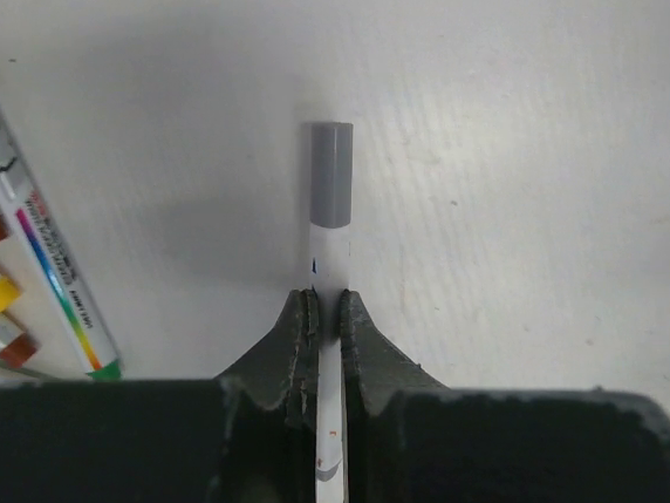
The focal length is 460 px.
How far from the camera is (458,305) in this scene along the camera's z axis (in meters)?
0.165

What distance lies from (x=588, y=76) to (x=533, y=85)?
0.019 meters

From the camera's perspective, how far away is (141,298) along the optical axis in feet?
0.508

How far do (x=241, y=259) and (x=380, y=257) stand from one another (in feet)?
0.154

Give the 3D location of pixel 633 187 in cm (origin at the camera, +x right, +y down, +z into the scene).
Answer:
(10.4, -2.2, 15.9)

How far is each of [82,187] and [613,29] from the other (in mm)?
177

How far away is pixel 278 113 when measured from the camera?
5.66 inches

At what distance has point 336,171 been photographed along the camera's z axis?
13.7 cm

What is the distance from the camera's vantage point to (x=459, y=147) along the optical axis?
0.151m

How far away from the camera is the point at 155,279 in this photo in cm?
15.4

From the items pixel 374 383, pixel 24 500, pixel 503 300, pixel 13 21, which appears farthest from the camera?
pixel 503 300

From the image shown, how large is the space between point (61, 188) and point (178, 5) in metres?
0.067

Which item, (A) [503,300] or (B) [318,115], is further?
(A) [503,300]

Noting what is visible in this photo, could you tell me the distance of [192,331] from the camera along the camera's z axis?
6.28 inches

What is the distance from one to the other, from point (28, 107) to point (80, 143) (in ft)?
0.058

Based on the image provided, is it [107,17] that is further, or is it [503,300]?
[503,300]

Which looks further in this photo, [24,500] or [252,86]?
[252,86]

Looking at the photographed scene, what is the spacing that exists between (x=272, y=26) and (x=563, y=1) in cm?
9.2

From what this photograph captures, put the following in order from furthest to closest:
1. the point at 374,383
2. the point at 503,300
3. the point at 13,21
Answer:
the point at 503,300 > the point at 13,21 > the point at 374,383

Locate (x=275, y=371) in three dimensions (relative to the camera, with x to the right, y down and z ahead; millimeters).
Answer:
(-11, 21, 82)

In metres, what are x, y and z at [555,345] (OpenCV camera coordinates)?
(0.083, 0.035, 0.172)

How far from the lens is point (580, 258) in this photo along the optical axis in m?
0.164

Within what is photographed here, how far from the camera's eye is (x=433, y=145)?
0.493 feet
